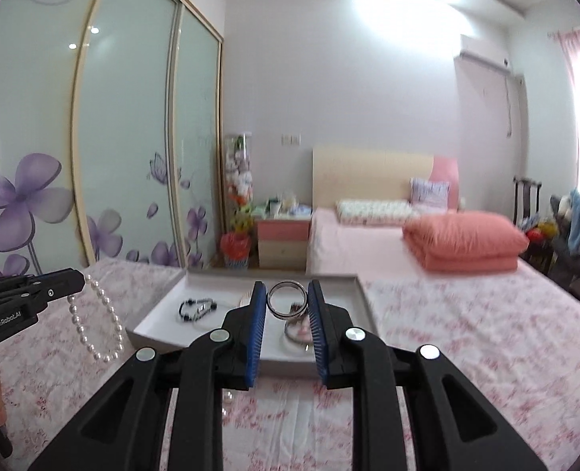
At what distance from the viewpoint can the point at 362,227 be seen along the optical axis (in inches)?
67.45

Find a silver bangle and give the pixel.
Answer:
[286,301]

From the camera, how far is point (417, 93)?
1.834 metres

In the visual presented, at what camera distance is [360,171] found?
6.786ft

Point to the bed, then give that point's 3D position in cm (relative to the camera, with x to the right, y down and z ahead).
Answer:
[467,327], at (27.6, 14.6, 29.0)

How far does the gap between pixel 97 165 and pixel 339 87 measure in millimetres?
2002

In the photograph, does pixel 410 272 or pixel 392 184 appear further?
pixel 392 184

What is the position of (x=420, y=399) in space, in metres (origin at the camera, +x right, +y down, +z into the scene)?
(0.039, 0.050, 0.054)

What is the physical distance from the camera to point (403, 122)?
1.943m

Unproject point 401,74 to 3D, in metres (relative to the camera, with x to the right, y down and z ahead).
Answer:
(1.067, -1.519, 1.793)

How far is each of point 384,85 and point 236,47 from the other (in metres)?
1.491

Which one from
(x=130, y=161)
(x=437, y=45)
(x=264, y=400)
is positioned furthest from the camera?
(x=437, y=45)

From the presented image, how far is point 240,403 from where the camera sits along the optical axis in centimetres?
20.9

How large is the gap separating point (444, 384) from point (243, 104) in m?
2.407

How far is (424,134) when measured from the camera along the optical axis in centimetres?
194.8

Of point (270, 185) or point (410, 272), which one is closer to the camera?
point (410, 272)

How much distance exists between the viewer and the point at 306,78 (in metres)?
1.916

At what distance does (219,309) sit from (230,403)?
18.0 centimetres

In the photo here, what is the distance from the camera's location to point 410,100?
1.864 metres
